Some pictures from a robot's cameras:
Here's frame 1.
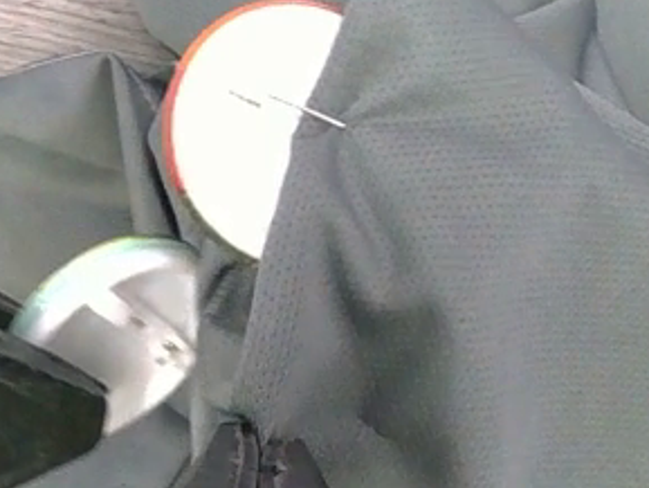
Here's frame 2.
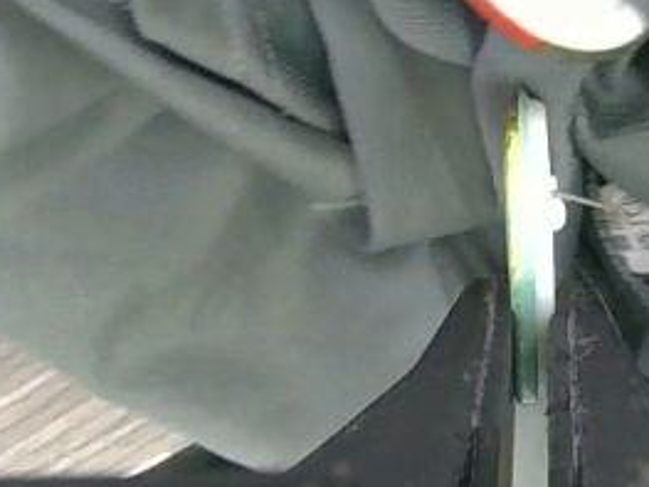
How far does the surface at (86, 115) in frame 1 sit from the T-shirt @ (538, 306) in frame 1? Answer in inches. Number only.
5.3
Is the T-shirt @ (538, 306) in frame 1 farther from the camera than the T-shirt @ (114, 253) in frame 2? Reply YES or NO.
NO.
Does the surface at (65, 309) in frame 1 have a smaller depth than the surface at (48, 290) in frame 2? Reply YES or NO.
YES.
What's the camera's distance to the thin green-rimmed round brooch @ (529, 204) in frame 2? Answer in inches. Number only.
5.0
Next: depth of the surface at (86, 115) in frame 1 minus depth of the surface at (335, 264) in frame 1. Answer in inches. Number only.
3.8
